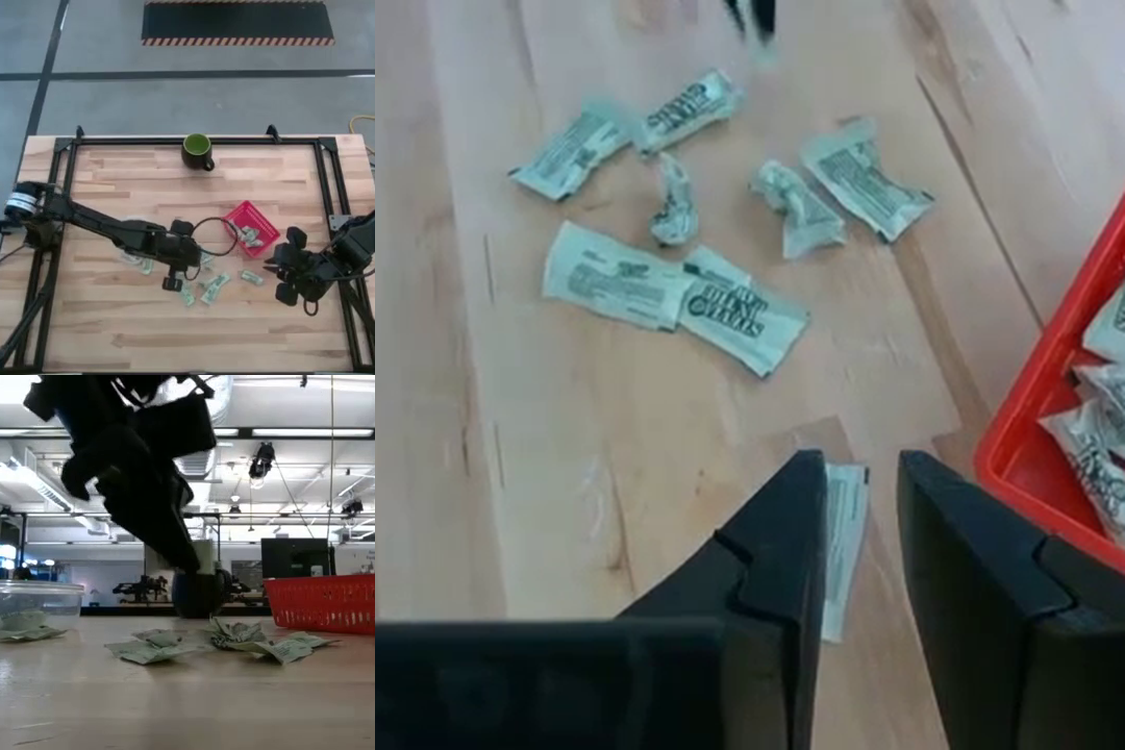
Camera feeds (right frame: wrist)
[request] What depth does the camera see the packets @ (669, 281) at? Measure in meters. Leave out the unit.
[reply] 0.283
[request] Estimate how far from the lens pixel (925, 197) is. Measure in meters. Leave out the unit.
[reply] 0.286
[request] dist the packets @ (669, 281) to pixel (828, 390)? Measure in meters. Leave out the unit.
[reply] 0.080
[request] Work out how far pixel (490, 505) is from the camera's viewpoint. Measure in meters. Leave out the unit.
[reply] 0.260
